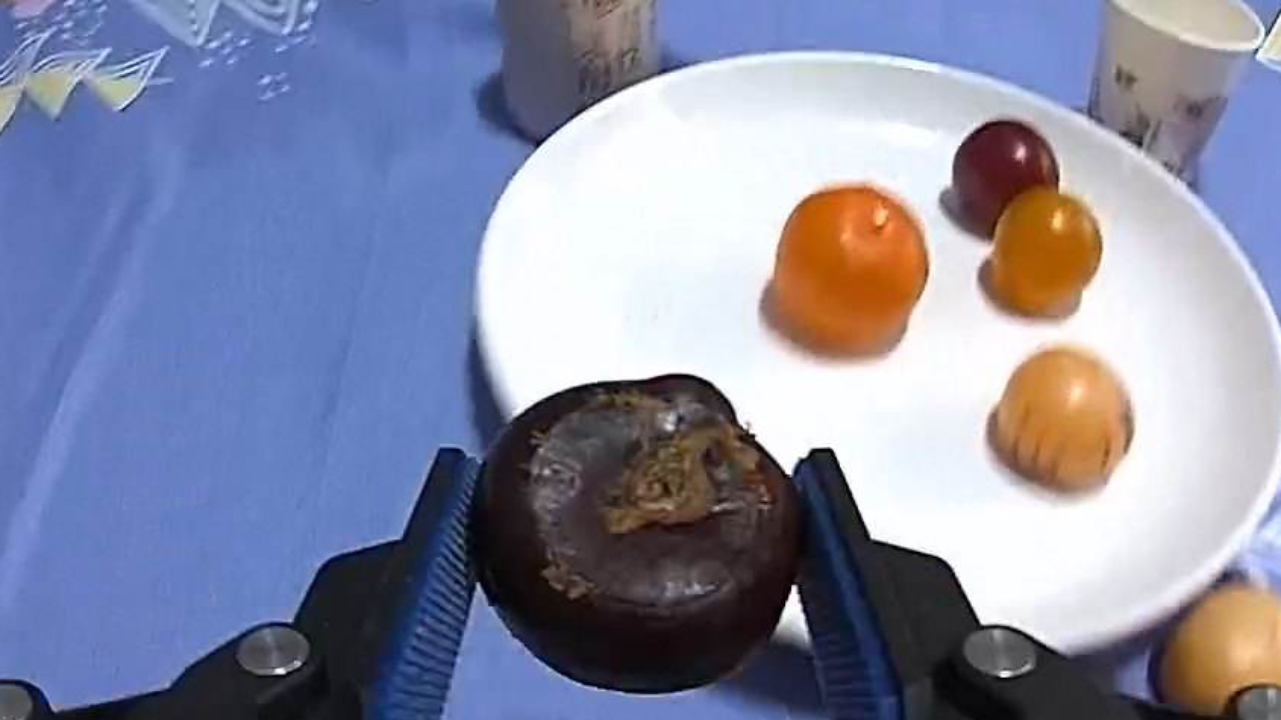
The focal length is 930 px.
> Determine the physical width of the dark brown fruit at (632,531). Report lengths in inches. Return JSON.
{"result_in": 1.5}
